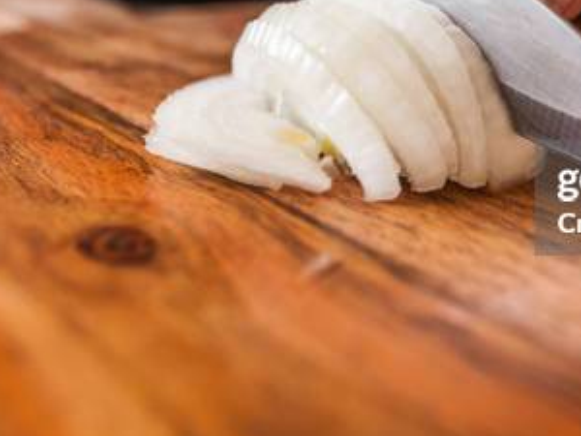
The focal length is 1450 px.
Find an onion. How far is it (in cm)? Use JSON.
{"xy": [351, 101], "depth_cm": 35.5}
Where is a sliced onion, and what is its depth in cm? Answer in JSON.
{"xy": [432, 68], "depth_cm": 36.3}
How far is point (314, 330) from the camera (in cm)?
30.0
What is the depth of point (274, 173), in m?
0.353
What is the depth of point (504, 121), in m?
0.373
